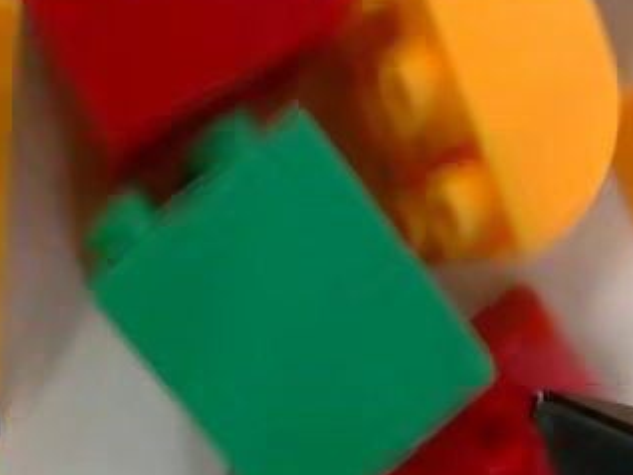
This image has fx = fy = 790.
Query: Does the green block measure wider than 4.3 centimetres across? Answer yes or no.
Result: No
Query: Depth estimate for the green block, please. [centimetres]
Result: 8.5 centimetres
